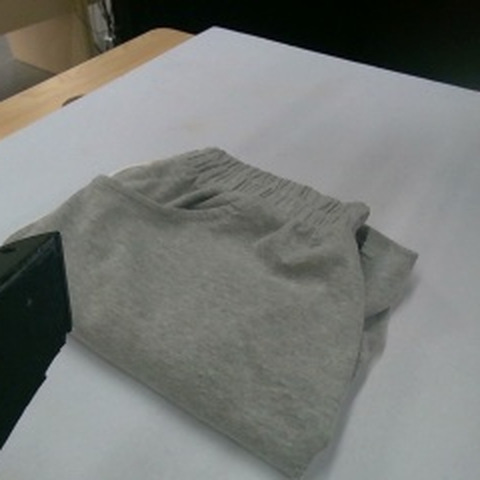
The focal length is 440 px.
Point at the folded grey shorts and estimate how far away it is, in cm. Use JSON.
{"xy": [233, 291], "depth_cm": 25.8}
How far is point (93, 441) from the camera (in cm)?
22.2
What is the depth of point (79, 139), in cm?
41.7
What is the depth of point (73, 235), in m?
0.277
